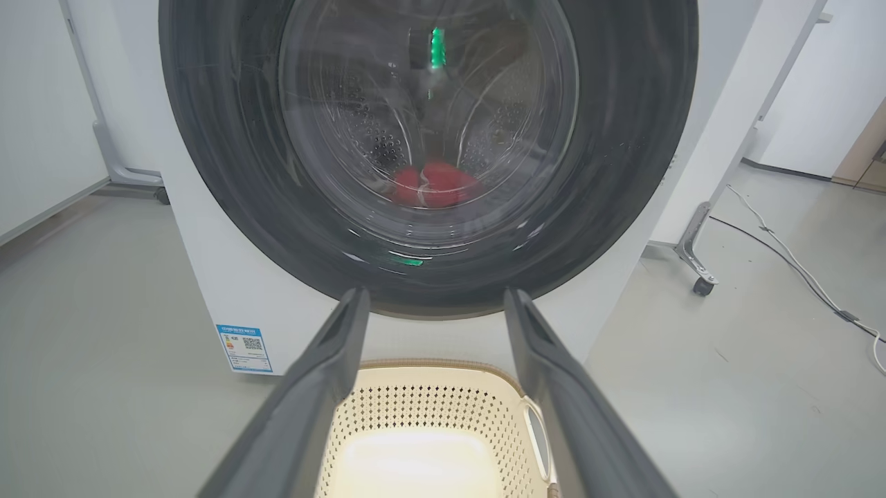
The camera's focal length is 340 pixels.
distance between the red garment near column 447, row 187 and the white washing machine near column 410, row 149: 6.7 cm.
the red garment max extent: 11.2 cm.
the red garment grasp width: 5.9 cm.
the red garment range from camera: 44.7 cm.
